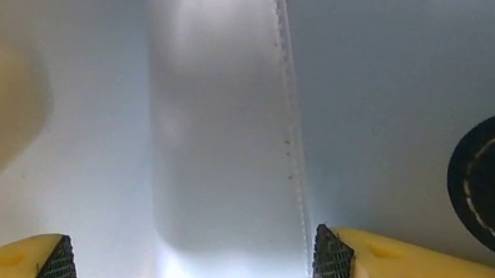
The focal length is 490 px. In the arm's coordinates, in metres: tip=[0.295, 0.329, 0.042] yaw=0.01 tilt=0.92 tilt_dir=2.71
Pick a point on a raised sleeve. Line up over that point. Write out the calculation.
Raised sleeve: at (218, 55)
Where the gripper would land: (269, 223)
Error right in the image: about -0.008 m
Error up in the image: about 0.037 m
Image right, in the arm's axes = (cos(yaw), sin(yaw)) = (cos(0.01), sin(0.01)) = (1.000, 0.010)
Image up, in the arm's axes = (-sin(yaw), cos(yaw)) = (-0.010, 1.000)
Move = error right * image right + error up * image up = -0.008 * (1.000, 0.010) + 0.037 * (-0.010, 1.000) = (-0.008, 0.037) m
Target = tip + move = (0.295, 0.329) + (-0.008, 0.037) = (0.287, 0.366) m
Length of the move = sqrt((-0.008)^2 + 0.037^2) = 0.038 m
Lined up already (within 0.02 m)? 0.038 >= 0.02, so no
